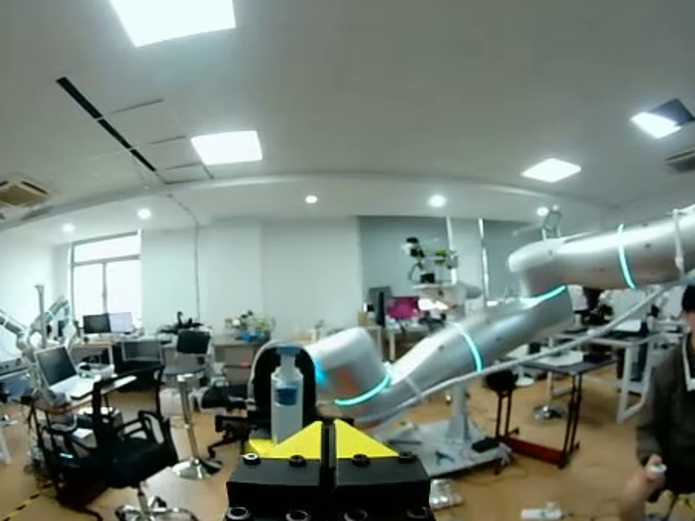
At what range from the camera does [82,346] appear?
3664 millimetres

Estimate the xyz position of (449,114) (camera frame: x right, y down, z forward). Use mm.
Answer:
(875, -1262, 2503)

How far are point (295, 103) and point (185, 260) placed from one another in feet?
11.481

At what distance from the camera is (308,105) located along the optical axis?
90.96 inches

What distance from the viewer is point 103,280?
4.605 m

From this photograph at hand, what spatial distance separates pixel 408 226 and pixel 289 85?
3.904m

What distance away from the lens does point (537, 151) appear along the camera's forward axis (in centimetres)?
305.1

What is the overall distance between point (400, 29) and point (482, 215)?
4774 millimetres

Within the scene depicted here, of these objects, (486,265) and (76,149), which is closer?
(76,149)

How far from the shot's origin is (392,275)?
17.777 feet

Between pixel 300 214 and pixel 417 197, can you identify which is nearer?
pixel 417 197

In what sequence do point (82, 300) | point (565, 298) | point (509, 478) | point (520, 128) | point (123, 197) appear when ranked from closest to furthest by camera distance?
1. point (565, 298)
2. point (509, 478)
3. point (520, 128)
4. point (123, 197)
5. point (82, 300)

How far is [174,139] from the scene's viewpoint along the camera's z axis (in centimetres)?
241.0

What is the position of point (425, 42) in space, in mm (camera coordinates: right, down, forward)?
(483, -1335, 1618)

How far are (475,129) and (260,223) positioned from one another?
350.6 centimetres

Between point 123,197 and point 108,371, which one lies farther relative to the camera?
point 123,197

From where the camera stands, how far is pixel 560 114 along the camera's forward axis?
222.1cm

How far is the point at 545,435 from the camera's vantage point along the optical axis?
2.041 m

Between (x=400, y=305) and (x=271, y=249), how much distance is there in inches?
87.97

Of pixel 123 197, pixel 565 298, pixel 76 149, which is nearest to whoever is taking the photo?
pixel 565 298

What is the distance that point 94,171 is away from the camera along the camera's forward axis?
8.237 feet

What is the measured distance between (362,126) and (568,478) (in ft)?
10.234

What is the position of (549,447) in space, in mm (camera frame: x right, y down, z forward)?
(1423, 1214, 1645)
